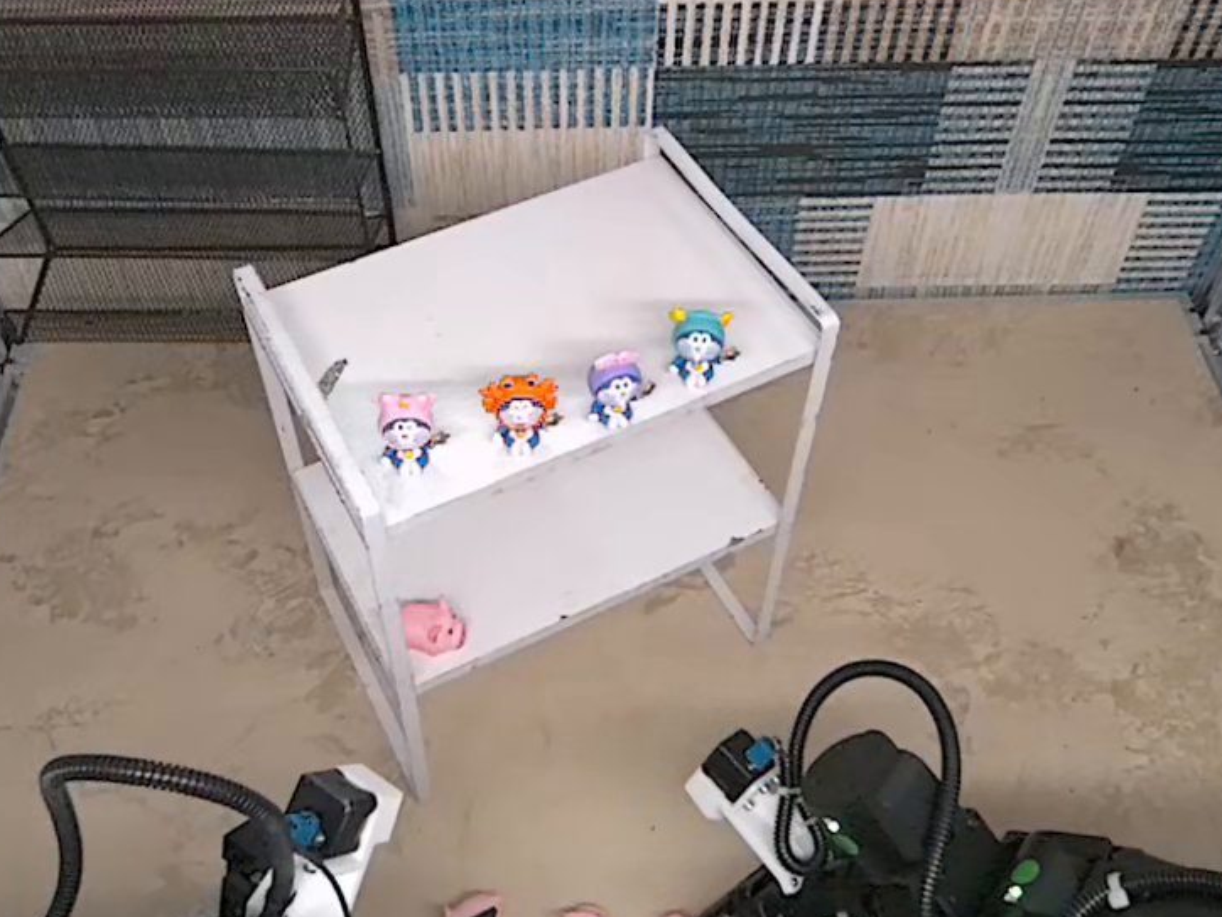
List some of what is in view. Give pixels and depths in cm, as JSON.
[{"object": "pink-haired doll figure", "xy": [405, 433], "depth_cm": 66.4}, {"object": "teal penguin toy", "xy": [699, 338], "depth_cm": 70.1}, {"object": "orange-haired doll figure", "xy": [520, 406], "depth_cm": 67.1}, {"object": "purple penguin toy", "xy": [615, 380], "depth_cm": 68.1}, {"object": "black wire mesh shelf", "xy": [110, 144], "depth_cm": 111.9}, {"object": "white two-tier shelf", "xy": [527, 409], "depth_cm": 67.2}]
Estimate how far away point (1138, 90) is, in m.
1.098
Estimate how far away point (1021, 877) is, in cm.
64.9
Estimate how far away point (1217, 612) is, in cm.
102.4
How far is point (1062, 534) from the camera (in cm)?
107.5
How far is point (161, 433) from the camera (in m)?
1.162
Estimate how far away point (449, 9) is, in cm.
102.9
